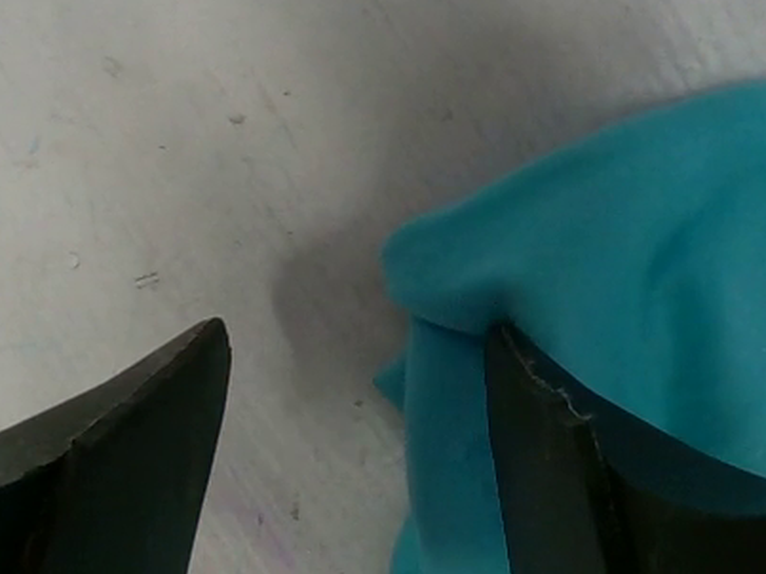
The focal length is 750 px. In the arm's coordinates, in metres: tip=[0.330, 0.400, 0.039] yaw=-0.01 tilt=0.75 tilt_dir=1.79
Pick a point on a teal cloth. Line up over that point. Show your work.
Teal cloth: at (759, 261)
Where the gripper would land: (374, 320)
Gap right in the image ≈ 0.076 m
Gap up in the image ≈ 0.018 m
Image right, in the arm's axes = (cos(yaw), sin(yaw)) = (cos(-0.01), sin(-0.01)) = (1.000, -0.010)
Image up, in the arm's axes = (-sin(yaw), cos(yaw)) = (0.010, 1.000)
Move = gap right × image right + gap up × image up = 0.076 × (1.000, -0.010) + 0.018 × (0.010, 1.000) = (0.076, 0.017) m
New position = tip + move = (0.330, 0.400) + (0.076, 0.017) = (0.406, 0.417) m
Length of the move = √(0.076² + 0.017²) = 0.078 m
Lined up to begin with (within 0.02 m)? 0.078 ≥ 0.02, so no
